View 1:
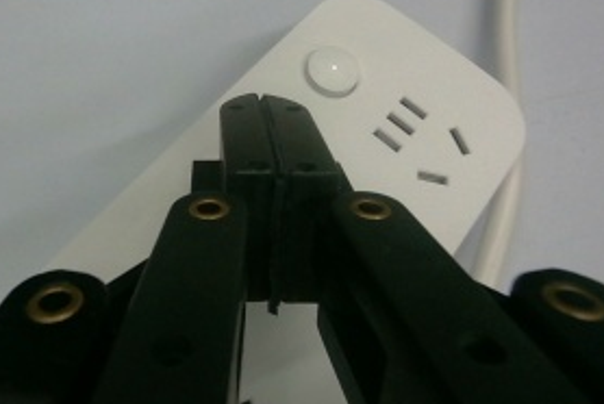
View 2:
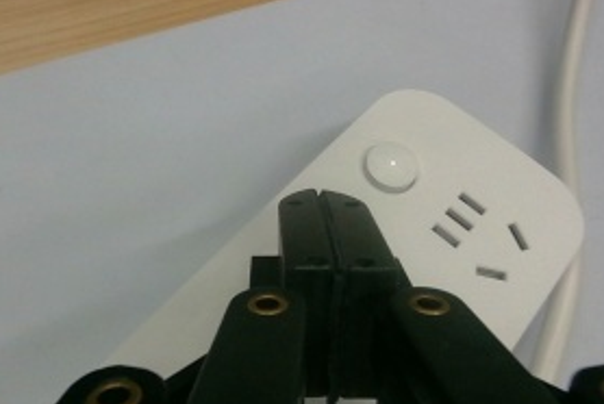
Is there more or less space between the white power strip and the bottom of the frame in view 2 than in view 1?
Less
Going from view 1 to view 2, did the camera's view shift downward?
No
